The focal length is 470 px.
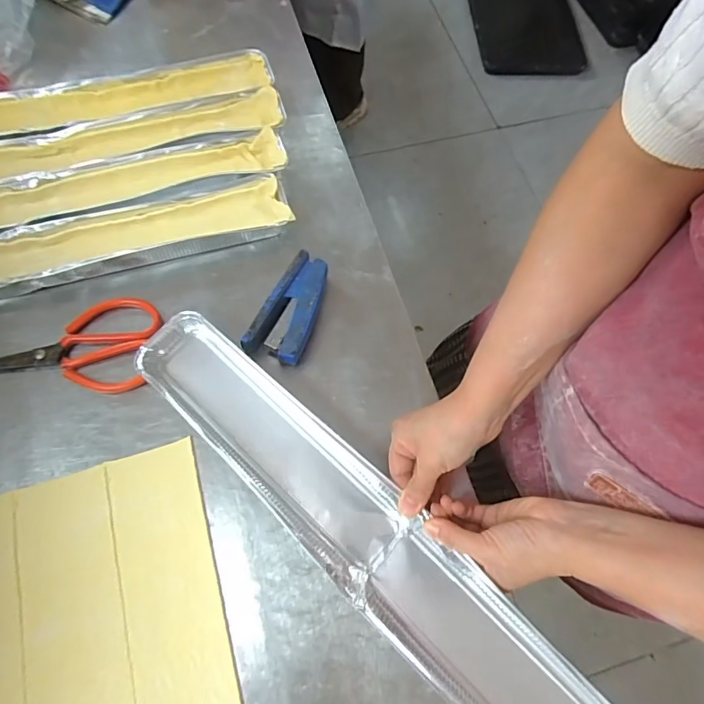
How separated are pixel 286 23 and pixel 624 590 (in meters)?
0.79

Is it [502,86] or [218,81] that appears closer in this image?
[218,81]

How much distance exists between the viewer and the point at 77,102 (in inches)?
23.01

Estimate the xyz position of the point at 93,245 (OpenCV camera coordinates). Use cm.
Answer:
(-29.2, -12.0, 53.0)

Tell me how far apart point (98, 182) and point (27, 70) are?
0.23 metres

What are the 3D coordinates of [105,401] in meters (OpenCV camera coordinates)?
(-0.241, 0.048, 0.458)

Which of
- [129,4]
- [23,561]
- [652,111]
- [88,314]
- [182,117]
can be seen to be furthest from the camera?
[129,4]

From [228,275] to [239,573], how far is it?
0.30 metres

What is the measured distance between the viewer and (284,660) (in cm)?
38.5

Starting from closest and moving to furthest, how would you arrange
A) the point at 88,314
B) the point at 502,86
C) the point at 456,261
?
the point at 88,314, the point at 456,261, the point at 502,86

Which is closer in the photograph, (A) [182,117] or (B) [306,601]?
(B) [306,601]

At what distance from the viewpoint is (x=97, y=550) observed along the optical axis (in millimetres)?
408

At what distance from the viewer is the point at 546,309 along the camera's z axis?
13.24 inches

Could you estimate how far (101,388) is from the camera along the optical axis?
1.499 ft

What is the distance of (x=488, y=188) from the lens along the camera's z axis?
1549mm

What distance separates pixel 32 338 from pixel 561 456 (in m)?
0.52

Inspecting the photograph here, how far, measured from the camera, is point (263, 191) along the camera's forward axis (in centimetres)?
54.0

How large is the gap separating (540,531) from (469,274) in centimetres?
114.4

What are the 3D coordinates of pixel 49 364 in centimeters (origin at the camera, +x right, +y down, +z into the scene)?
(-30.0, 1.2, 46.4)

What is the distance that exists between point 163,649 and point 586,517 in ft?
1.16

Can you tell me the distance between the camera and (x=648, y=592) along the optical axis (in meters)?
0.31

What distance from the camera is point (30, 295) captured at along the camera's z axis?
49.8 centimetres
